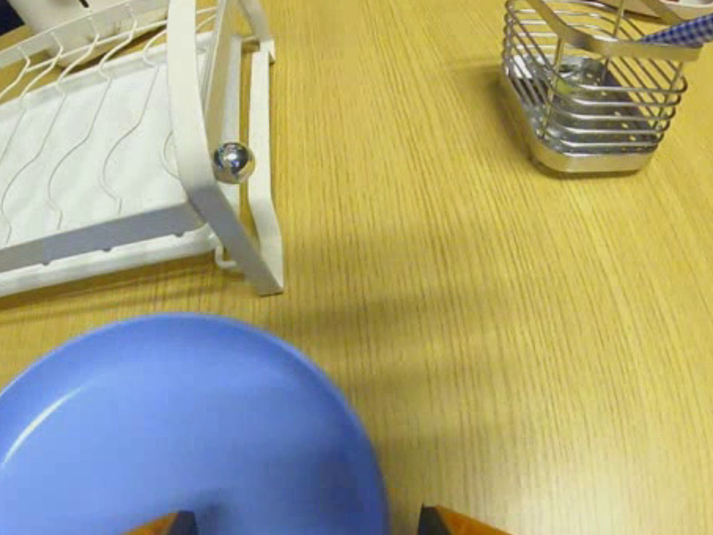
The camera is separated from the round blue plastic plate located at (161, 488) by 18.4cm.
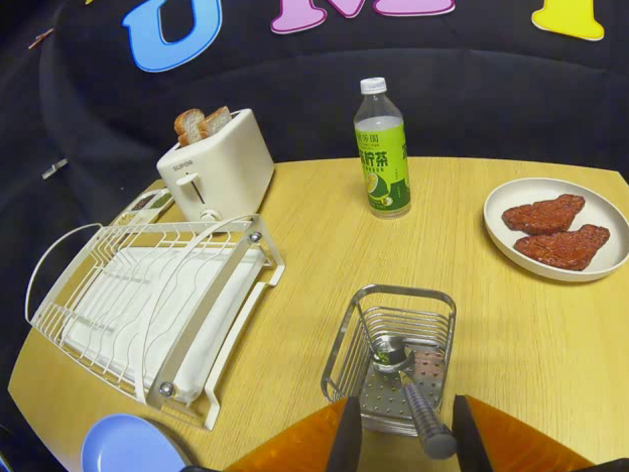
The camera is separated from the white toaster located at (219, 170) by 47.5cm.
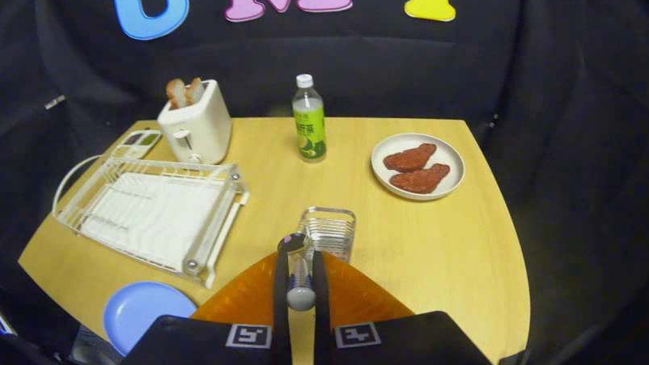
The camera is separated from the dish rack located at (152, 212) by 47.8cm.
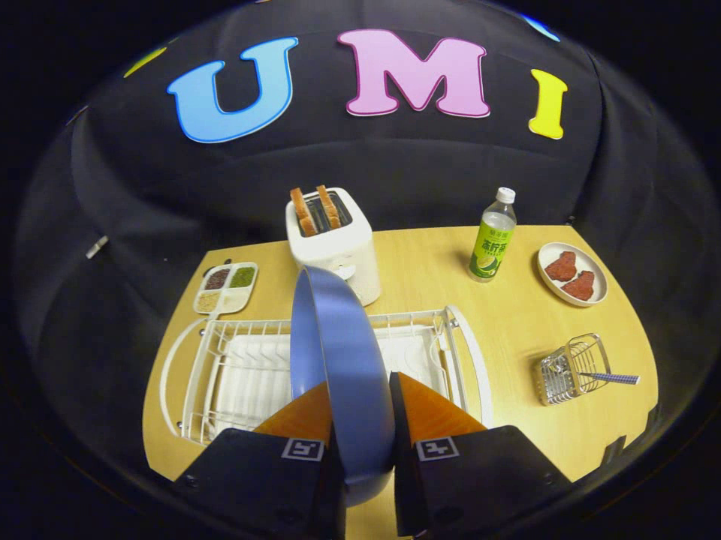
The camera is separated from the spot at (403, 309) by 43.1cm.
